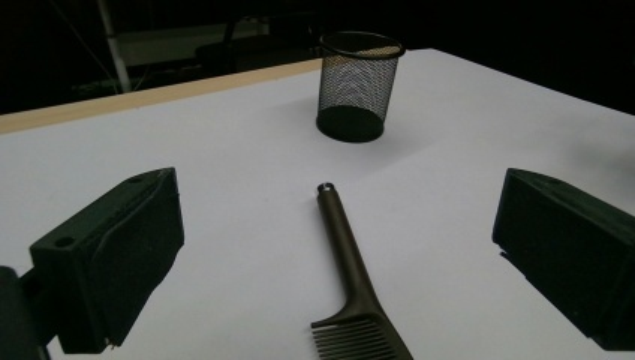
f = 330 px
Say the depth of the dark rigid plastic comb at <354, 335>.
(A) 18.6 cm (B) 11.2 cm
Answer: A
Say the depth of the cup at <363, 104>.
(A) 22.1 cm (B) 14.3 cm (C) 34.2 cm (D) 9.3 cm
Answer: C
Length of the cup at <363, 104> (longest side)?
(A) 26.1 cm (B) 12.6 cm
Answer: B
Width of the cup at <363, 104> greater than 3 cm?
(A) No (B) Yes
Answer: B
